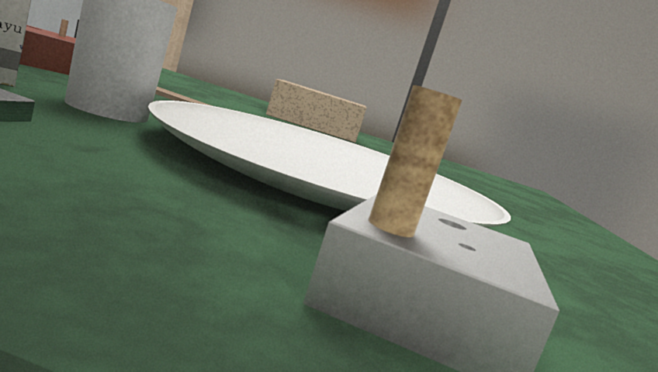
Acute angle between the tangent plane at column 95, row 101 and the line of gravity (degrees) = 1
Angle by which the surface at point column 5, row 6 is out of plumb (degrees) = 0
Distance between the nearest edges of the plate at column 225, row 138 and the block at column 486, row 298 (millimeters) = 8
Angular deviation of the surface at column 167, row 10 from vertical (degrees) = 1
